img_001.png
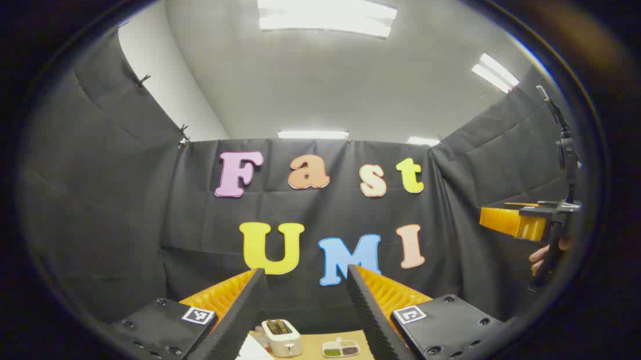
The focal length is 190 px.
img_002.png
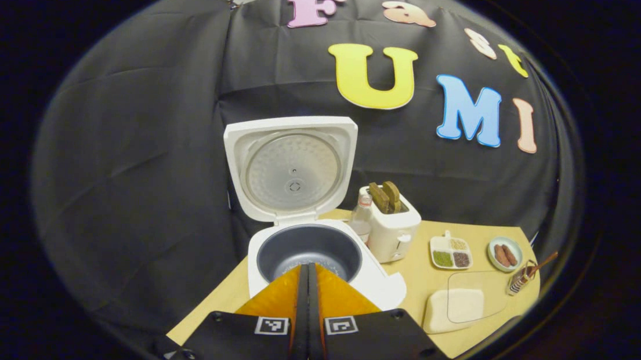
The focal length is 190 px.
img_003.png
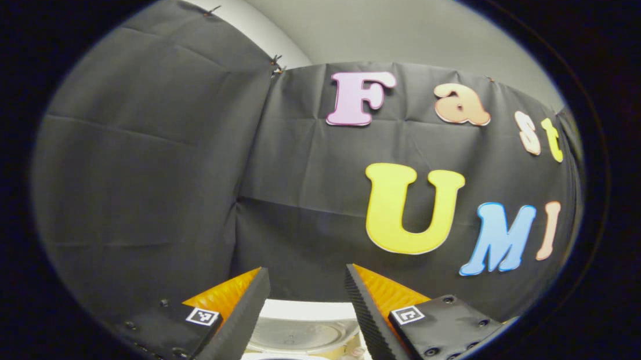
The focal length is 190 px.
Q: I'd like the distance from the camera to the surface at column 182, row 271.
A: About 0.46m.
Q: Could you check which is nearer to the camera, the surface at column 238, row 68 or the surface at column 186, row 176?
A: The surface at column 186, row 176 is in front.
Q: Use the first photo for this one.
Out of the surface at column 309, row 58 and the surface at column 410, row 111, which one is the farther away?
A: The surface at column 410, row 111 sits farther back.
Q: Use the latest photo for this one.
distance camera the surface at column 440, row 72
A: Close to 0.62m.
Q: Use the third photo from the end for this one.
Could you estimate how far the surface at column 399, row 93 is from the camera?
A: It's roughly 2.20m from the lens.
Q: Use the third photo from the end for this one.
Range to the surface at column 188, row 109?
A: Roughly 1.78m from the viewpoint.
